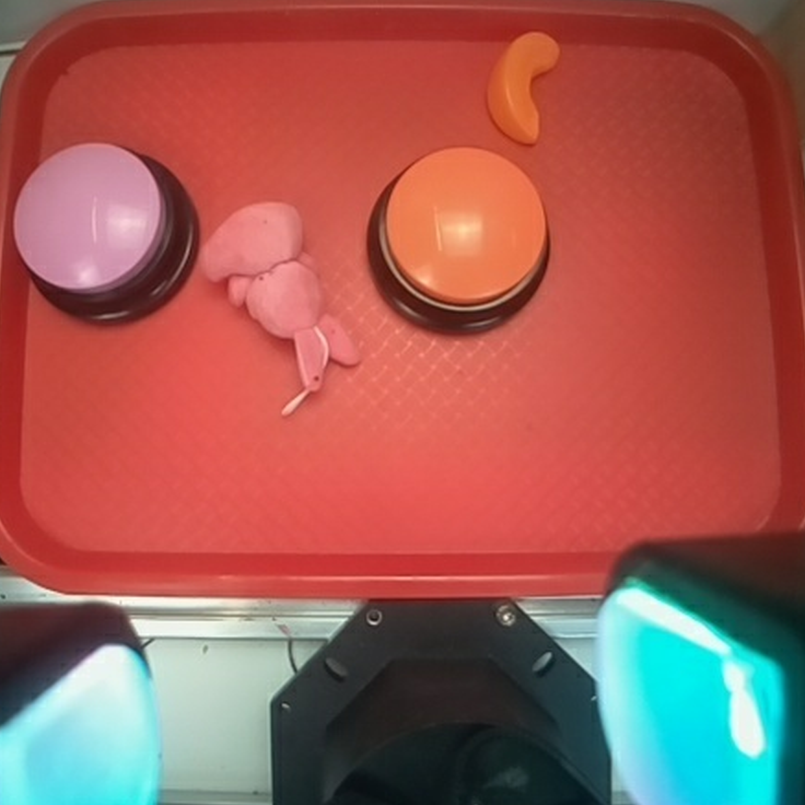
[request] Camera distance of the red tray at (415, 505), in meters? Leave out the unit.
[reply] 0.286
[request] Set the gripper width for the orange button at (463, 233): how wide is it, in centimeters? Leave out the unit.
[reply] 7.4
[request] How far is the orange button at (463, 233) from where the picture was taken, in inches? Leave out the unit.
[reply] 10.5
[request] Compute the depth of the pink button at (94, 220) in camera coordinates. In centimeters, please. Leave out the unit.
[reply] 26.5
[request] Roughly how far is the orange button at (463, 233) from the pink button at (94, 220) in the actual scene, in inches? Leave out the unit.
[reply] 6.4
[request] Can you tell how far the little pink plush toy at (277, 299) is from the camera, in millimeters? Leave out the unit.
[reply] 263
